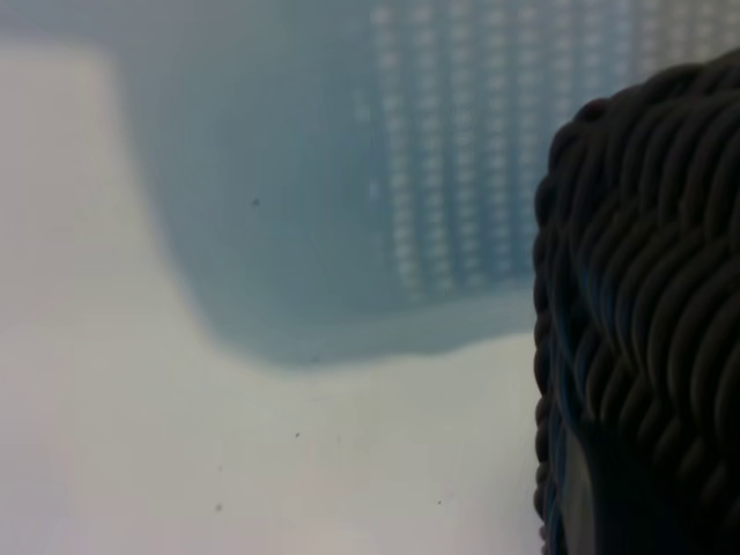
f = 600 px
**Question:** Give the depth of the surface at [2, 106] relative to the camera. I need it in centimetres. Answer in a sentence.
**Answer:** The camera sees the surface at [2, 106] at a depth of 14.1 cm.

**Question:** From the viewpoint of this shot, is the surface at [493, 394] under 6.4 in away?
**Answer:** no

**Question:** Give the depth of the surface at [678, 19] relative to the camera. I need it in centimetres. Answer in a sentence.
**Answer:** Along the camera's viewing axis, the surface at [678, 19] is 17.5 cm out.

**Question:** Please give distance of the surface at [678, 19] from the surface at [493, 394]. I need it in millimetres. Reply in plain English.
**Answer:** Straight-line distance, the surface at [678, 19] to the surface at [493, 394]: 133 mm.

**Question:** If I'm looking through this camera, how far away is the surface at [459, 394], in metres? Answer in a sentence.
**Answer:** The camera is separated from the surface at [459, 394] by 0.211 m.

